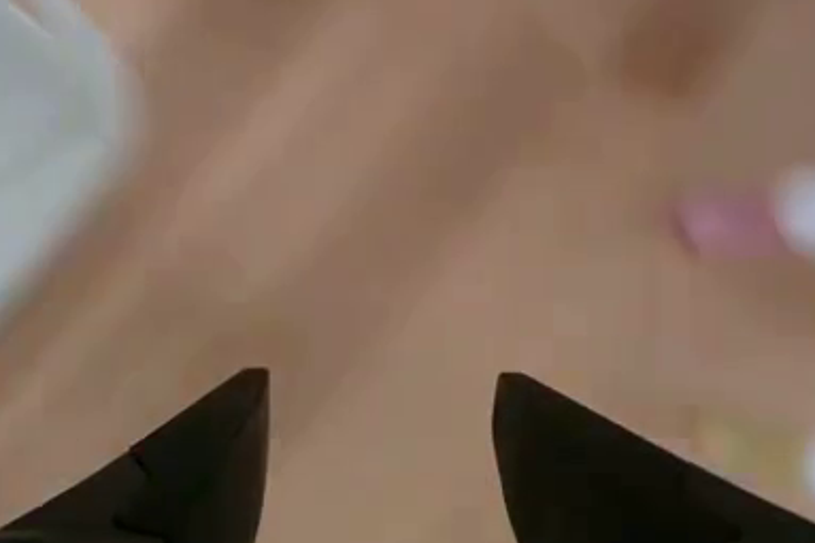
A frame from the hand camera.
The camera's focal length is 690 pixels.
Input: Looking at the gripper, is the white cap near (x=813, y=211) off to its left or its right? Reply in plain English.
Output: Pretty sure it's right.
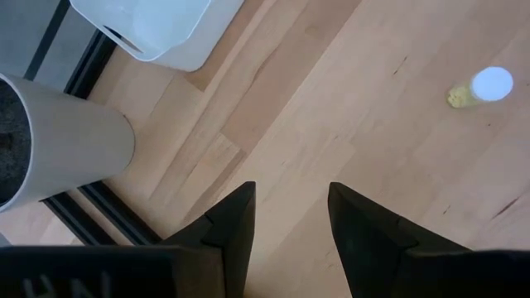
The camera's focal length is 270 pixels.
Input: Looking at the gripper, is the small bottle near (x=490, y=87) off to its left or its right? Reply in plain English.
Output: Pretty sure it's right.
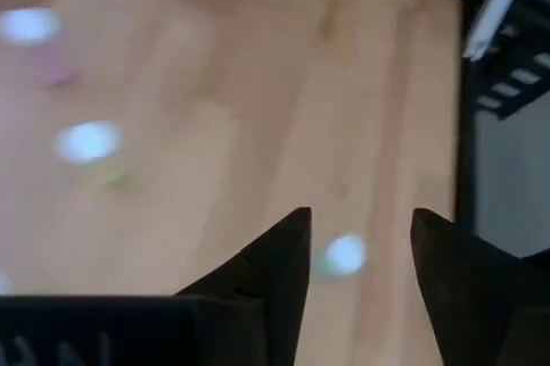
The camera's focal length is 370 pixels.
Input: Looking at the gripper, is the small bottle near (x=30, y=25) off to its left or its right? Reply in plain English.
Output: Pretty sure it's left.
